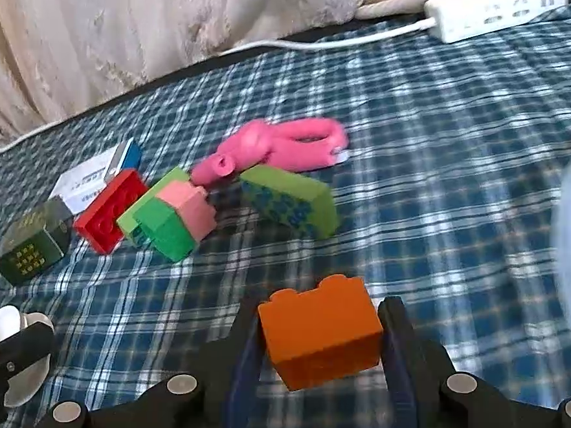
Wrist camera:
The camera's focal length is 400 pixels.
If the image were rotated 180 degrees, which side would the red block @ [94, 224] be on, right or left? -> right
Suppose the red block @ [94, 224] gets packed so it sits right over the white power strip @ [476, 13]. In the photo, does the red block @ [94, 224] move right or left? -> right
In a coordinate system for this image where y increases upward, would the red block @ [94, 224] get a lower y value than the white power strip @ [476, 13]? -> yes
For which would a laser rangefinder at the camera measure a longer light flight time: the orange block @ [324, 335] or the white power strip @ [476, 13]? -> the white power strip
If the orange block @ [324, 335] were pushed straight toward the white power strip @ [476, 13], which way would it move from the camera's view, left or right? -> right
